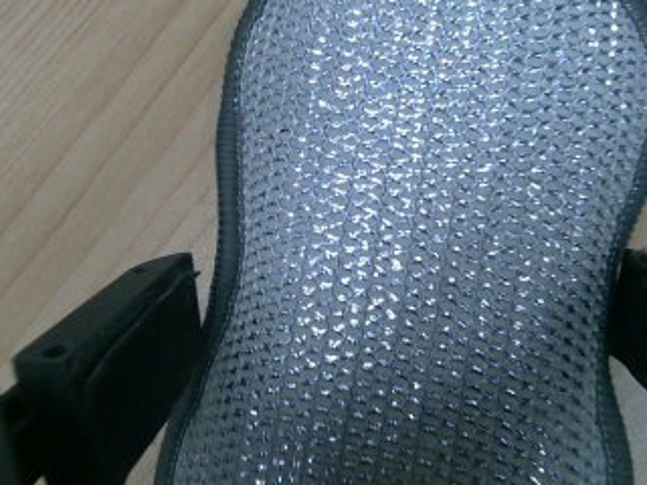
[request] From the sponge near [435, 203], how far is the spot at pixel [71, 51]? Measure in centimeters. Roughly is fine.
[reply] About 11 centimetres, straight-line.
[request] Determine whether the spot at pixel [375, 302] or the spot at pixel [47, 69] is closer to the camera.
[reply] The spot at pixel [375, 302] is closer to the camera.
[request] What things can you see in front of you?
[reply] I can see a shiny grey scrubbing pad, a wood-grain surface and two black gripper fingers.
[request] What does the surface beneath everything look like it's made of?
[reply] Light-coloured wood
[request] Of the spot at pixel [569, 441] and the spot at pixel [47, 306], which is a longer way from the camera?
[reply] The spot at pixel [47, 306].
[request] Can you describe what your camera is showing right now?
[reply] A silvery, mesh-covered pad with a dark stitched edge and inward-curving sides lies on a pale wood-grain surface, with black gripper fingers on either side of it.
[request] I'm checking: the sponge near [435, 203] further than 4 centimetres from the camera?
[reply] Yes.
